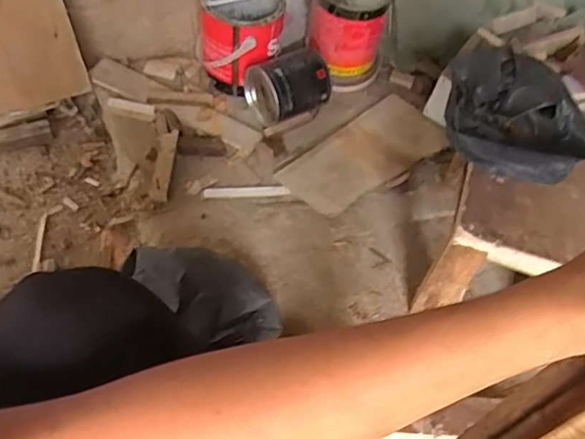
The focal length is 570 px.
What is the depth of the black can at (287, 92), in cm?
106.3
